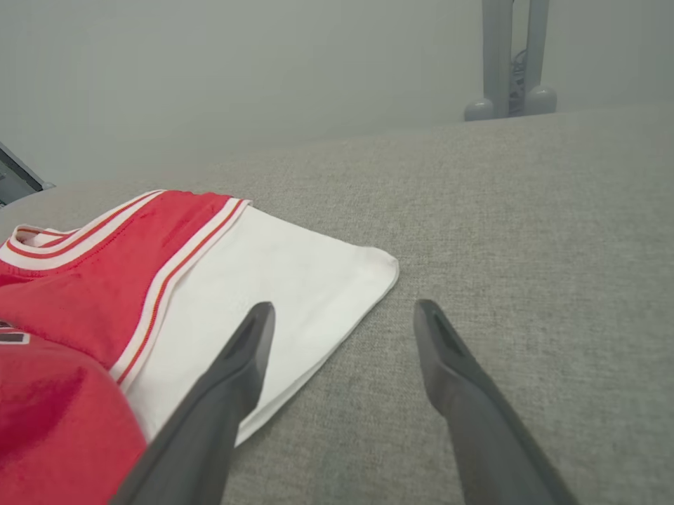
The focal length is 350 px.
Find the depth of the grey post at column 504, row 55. about 42.6 cm
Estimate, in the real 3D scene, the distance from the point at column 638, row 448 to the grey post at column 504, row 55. about 46.9 cm
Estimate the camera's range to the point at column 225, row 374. about 7.5 cm
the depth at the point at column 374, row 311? about 14.4 cm
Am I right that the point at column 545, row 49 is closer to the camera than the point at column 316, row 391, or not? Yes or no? no
